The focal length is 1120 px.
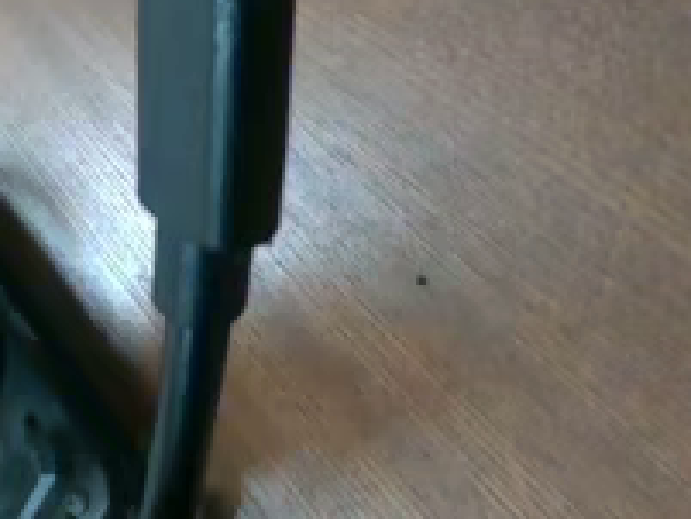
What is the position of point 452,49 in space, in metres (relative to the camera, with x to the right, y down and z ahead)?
(0.029, -0.060, 0.323)

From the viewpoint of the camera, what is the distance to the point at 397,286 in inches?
12.63

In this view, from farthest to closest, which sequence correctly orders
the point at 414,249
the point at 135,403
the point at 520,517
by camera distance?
the point at 135,403
the point at 414,249
the point at 520,517

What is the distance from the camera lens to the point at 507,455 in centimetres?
29.2

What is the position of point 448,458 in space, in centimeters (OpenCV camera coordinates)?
(2.5, 5.1, 30.2)

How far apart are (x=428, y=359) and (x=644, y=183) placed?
0.240 feet

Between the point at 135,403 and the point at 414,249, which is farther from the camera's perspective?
the point at 135,403

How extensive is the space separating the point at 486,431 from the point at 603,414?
0.032 metres

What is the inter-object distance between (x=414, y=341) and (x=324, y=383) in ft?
0.106

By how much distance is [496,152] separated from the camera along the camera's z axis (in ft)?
1.012

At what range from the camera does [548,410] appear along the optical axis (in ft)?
0.942

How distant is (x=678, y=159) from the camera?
27.7 centimetres

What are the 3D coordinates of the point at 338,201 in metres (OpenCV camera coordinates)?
(-0.003, -0.018, 0.340)

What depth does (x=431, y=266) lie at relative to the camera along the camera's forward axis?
31.5 centimetres

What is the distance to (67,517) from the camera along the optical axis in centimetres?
34.5

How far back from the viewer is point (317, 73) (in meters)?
0.353

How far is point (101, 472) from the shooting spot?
0.345 metres

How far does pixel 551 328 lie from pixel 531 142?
0.049m

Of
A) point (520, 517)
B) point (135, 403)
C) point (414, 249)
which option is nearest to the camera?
point (520, 517)

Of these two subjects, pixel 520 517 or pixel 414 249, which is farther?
pixel 414 249

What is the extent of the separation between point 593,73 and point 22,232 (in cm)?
24.3
